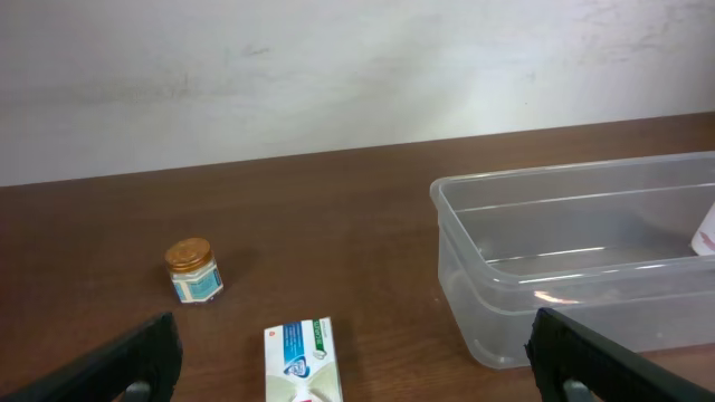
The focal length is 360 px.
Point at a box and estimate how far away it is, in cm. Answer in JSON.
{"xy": [302, 362], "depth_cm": 24.9}
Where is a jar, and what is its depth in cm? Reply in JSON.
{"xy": [190, 255], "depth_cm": 32.2}
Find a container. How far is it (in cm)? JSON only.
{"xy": [564, 236], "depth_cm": 34.2}
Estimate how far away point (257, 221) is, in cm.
45.1
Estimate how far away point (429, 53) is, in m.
0.584
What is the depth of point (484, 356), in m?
0.261
